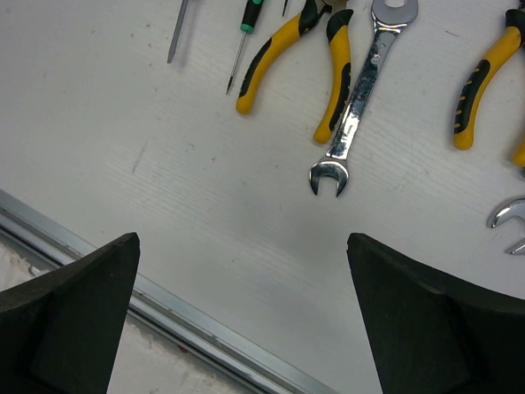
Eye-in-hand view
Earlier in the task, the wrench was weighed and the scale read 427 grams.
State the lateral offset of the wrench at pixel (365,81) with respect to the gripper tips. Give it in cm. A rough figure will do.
right by 9 centimetres
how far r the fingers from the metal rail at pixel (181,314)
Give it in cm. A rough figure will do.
17 centimetres
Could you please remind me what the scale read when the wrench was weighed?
The scale read 427 grams.
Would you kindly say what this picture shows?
It shows a gripper's two dark fingers over a pale work surface with pliers, wrenches and other hand tools lying on it.
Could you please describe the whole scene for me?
Several hand tools, including yellow and black pliers, shiny wrenches and a small screwdriver with a green and black handle, lie on a pale flat surface. A silvery metal strip runs along the edge of the surface at the lower left. Two dark gripper fingers reach in from the bottom corners, with nothing held between them.
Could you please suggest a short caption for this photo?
Hand tools on a pale work surface
